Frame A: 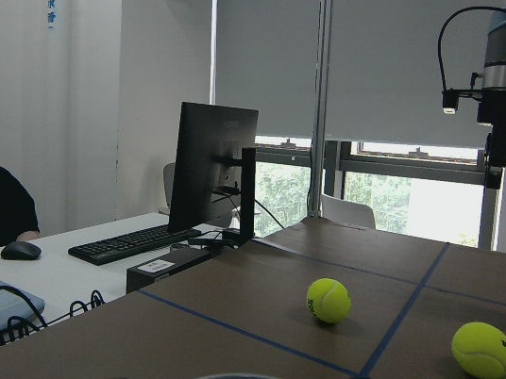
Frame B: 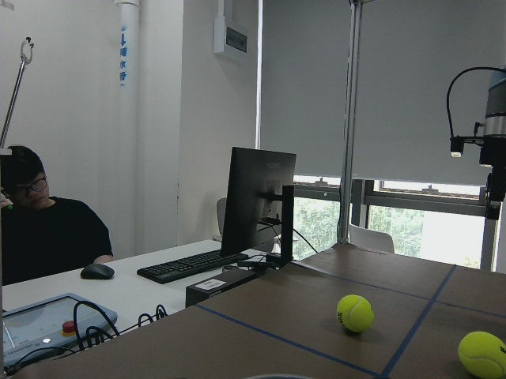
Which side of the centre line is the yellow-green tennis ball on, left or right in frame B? right
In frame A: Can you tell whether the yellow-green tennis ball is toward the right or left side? right
